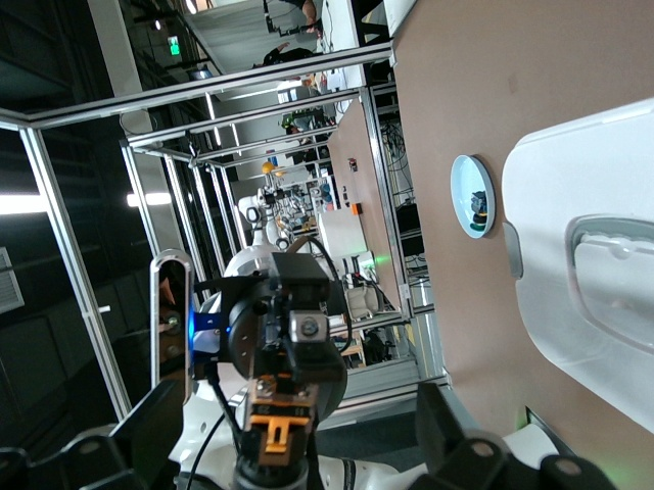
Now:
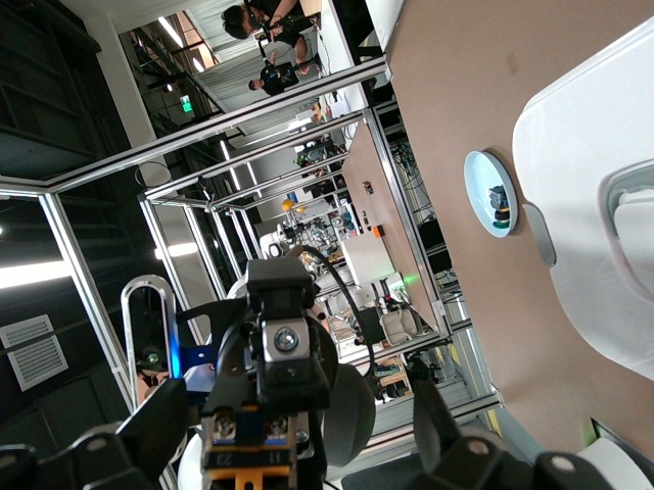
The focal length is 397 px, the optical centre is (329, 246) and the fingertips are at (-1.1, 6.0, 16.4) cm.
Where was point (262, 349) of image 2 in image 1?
[288, 331]
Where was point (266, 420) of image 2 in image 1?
[296, 385]
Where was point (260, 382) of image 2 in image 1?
[292, 357]
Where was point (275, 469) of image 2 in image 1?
[298, 419]
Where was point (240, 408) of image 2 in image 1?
[277, 375]
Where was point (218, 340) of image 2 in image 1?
[226, 310]
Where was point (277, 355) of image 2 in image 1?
[302, 338]
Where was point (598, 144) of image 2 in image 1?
[574, 190]
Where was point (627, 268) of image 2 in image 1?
[578, 293]
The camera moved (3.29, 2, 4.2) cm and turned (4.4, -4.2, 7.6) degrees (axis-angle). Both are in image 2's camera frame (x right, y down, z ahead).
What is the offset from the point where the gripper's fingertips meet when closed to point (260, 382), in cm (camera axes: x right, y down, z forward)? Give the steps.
Match in image 1: (292, 357)
Lens distortion: small
Corrected for the turn = (292, 357) rotated by (-4.4, 4.2, -7.6) degrees = (338, 392)
Shift in x = 338 - 260 = 78 px
Pixels from centre = 338 - 329 = 9 px
Depth = (focal length * move right - pixels from centre * move ahead) / shift = (397 * 3.29 - 9 * 4.2) / 78 = (1306.13 - 37.8) / 78 = 1268.33 / 78 = 16.3 cm
Right of the camera = (x - centre x) * depth / focal length = (260 - 329) * 16.3 / 397 = -2.8 cm
Down from the camera = (y - centre y) * depth / focal length = (382 - 246) * 16.3 / 397 = 5.6 cm
From the fingertips = (right, down, depth) - fingertips = (-2.8, 5.6, 16.3) - (-1.1, 6.0, 16.4) = (-1.7, -0.4, -0.1) cm
Between the fingers? yes
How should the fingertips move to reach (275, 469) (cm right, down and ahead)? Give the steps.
Match in image 1: (298, 419)
Lens distortion: small
Corrected for the turn = (298, 419) rotated by (-4.4, 4.2, -7.6) degrees = (353, 457)
Shift in x = 353 - 275 = 78 px
Pixels from centre = 353 - 329 = 24 px
Depth = (focal length * move right - pixels from centre * move ahead) / shift = (397 * 3.29 - 24 * 4.2) / 78 = (1306.13 - 100.8) / 78 = 1205.33 / 78 = 15.5 cm
Right of the camera = (x - centre x) * depth / focal length = (275 - 329) * 15.5 / 397 = -2.1 cm
Down from the camera = (y - centre y) * depth / focal length = (469 - 246) * 15.5 / 397 = 8.7 cm
From the fingertips = (right, down, depth) - fingertips = (-2.1, 8.7, 15.5) - (-1.1, 6.0, 16.4) = (-1.0, 2.7, -0.9) cm
Between the fingers? no
